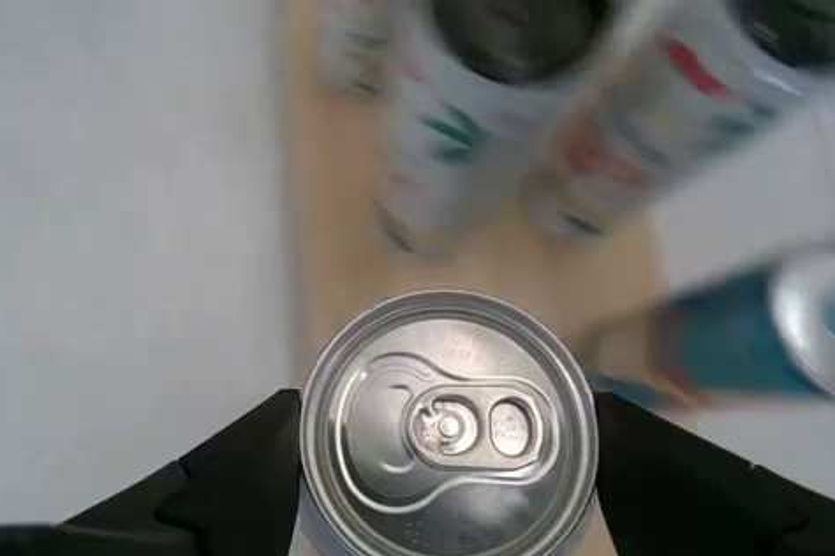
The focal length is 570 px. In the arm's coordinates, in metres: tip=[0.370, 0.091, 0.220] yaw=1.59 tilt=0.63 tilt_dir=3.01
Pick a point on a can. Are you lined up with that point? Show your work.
Can: pixel (807, 328)
Spot straight below the gripper: (450, 417)
Offset right in the picture ≈ 0.122 m
Offset up in the picture ≈ 0.033 m
Picture right, in the arm's axes = (cos(yaw), sin(yaw)) = (cos(1.59), sin(1.59)) = (-0.019, 1.000)
Picture up, in the arm's axes = (-sin(yaw), cos(yaw)) = (-1.000, -0.019)
Move = offset right × picture right + offset up × picture up = 0.122 × (-0.019, 1.000) + 0.033 × (-1.000, -0.019) = (-0.035, 0.121) m
New position = tip + move = (0.370, 0.091) + (-0.035, 0.121) = (0.335, 0.212) m
Distance to move = √((-0.035)² + 0.121²) = 0.126 m
Lined up (within 0.02 m)? 0.126 ≥ 0.02, so no
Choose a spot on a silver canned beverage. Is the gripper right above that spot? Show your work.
Silver canned beverage: pixel (737, 58)
Spot straight below the gripper: (450, 417)
Offset right in the picture ≈ 0.092 m
Offset up in the picture ≈ 0.107 m
Picture right, in the arm's axes = (cos(yaw), sin(yaw)) = (cos(1.59), sin(1.59)) = (-0.019, 1.000)
Picture up, in the arm's axes = (-sin(yaw), cos(yaw)) = (-1.000, -0.019)
Move = offset right × picture right + offset up × picture up = 0.092 × (-0.019, 1.000) + 0.107 × (-1.000, -0.019) = (-0.109, 0.090) m
New position = tip + move = (0.370, 0.091) + (-0.109, 0.090) = (0.261, 0.181) m
Distance to move = √((-0.109)² + 0.090²) = 0.141 m
Lined up (within 0.02 m)? 0.141 ≥ 0.02, so no
